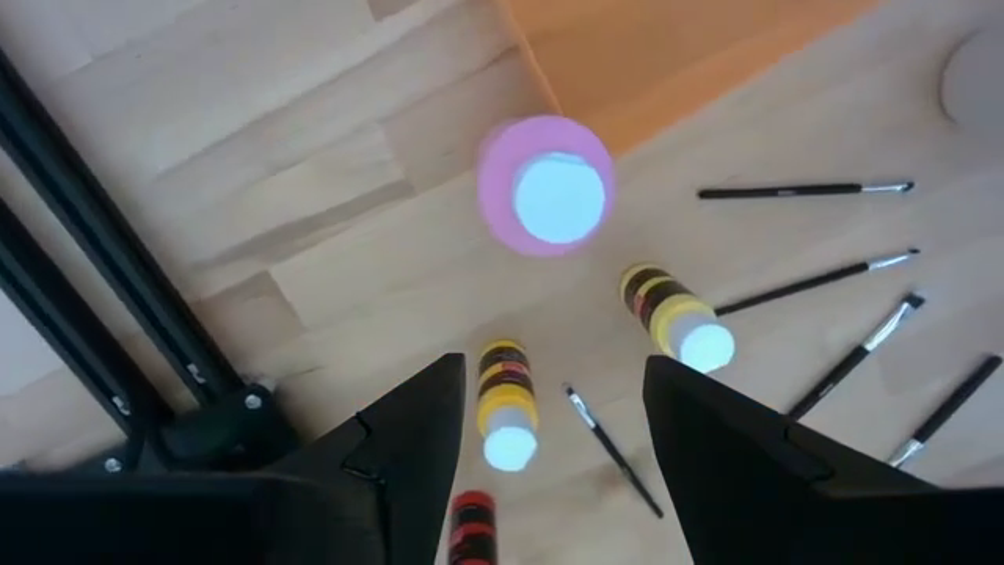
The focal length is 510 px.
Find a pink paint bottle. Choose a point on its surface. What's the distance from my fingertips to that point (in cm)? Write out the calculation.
Where the fingertips would meet: pixel (553, 376), depth ≈ 11.0 cm
Pink paint bottle: pixel (545, 185), depth ≈ 15.2 cm
Forward = object depth - fingertip depth = 15.2 - 11.0 = 4.2 cm
Right of the fingertips ≈ 0.1 cm
Down from the fingertips ≈ -4.9 cm
Distance = √(forward² + right² + down²) = √(4.2² + 0.1² + (-4.9)²) = 6.5 cm
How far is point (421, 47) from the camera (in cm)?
28.5
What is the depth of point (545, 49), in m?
0.289
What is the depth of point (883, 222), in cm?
33.4
